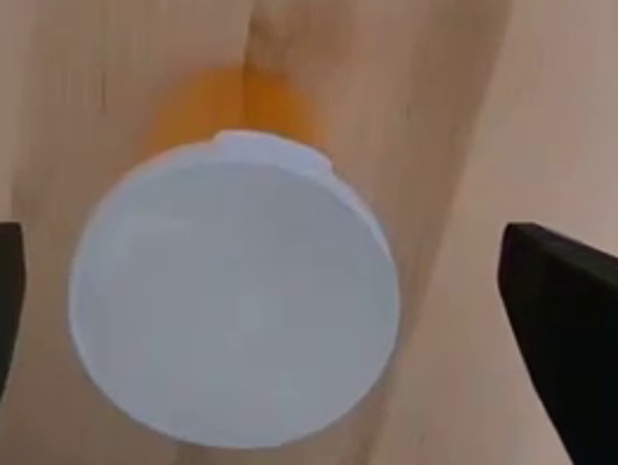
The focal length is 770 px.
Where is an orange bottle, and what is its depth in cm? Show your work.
Pixel: (234, 282)
Endpoints: (78, 359), (357, 195)
Span in the image = sqrt((357 - 78)^2 + (359 - 195)^2) = 324 px
Physical span ≈ 4.3 cm
Depth = focal length * physical span / span in the image = 770 * 4.3 / 324 = 10.2 cm
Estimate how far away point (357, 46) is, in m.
0.156
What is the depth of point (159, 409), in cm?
10.4
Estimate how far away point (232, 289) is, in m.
0.100
